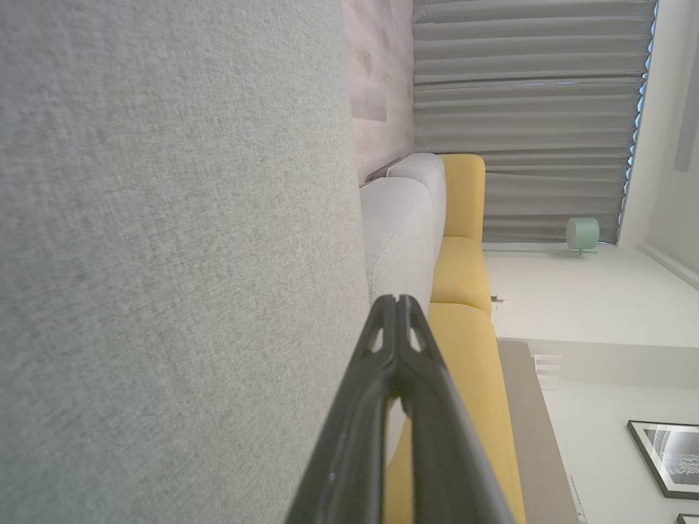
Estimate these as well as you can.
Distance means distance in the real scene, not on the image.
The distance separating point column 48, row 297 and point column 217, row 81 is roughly 11.7 centimeters.
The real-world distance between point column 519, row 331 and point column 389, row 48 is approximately 193.9 centimeters.
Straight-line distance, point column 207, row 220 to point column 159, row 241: 2.7 centimeters.
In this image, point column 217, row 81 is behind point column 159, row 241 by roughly 2.9 centimeters.
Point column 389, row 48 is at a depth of 227.1 centimeters.
